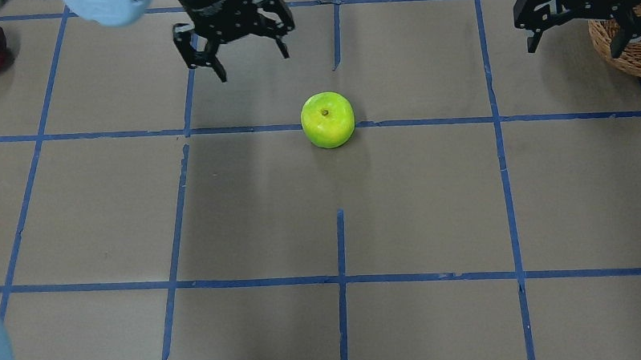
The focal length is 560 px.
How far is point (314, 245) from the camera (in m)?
0.805
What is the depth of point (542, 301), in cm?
75.9
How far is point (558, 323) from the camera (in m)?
0.745
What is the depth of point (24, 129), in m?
0.911
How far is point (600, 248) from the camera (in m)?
0.783
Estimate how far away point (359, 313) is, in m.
0.768
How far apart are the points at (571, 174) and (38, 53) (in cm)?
90.1
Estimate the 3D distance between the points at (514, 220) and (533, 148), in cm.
12.2
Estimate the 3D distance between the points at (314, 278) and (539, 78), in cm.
47.7
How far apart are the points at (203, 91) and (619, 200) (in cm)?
65.9
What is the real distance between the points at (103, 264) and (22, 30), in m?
0.470
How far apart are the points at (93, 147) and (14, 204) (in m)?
0.142
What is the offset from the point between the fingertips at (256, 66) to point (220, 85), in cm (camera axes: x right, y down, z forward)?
-7.9, 1.3, 15.3
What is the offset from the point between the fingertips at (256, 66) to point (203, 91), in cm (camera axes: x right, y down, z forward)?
-10.7, 2.4, 15.2
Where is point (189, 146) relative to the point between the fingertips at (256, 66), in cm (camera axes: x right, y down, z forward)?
-11.8, 11.3, 10.6
